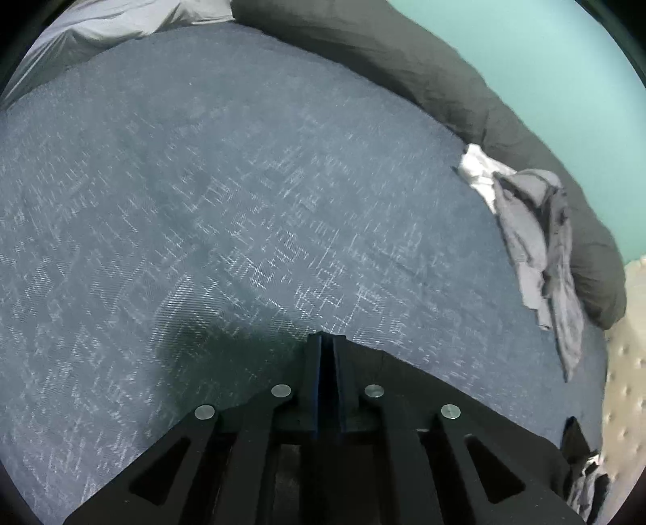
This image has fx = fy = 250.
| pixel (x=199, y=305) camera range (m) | 0.132 |
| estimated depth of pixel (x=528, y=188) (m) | 0.367 |
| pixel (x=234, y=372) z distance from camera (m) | 0.124 |
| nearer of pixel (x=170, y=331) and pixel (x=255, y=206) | pixel (x=170, y=331) |
